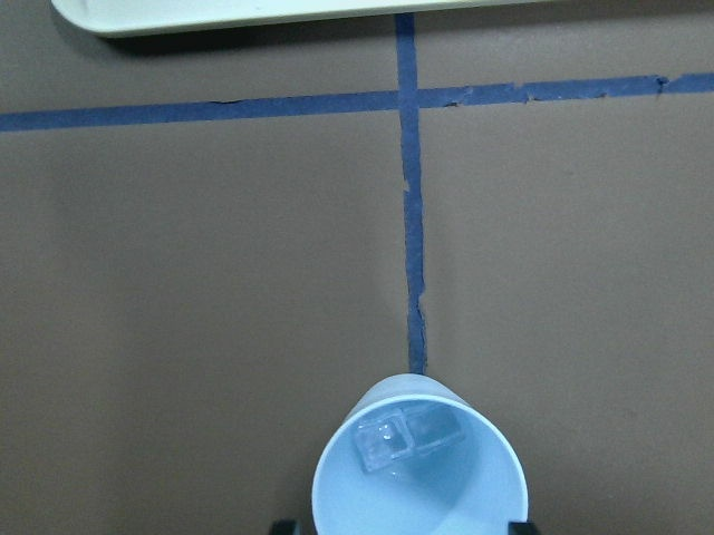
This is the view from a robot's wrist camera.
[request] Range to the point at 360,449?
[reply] About 0.251 metres.
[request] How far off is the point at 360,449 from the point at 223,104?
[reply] About 0.189 metres.
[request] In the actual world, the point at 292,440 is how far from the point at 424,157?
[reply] About 0.162 metres.
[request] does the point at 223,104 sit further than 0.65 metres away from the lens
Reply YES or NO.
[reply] NO.
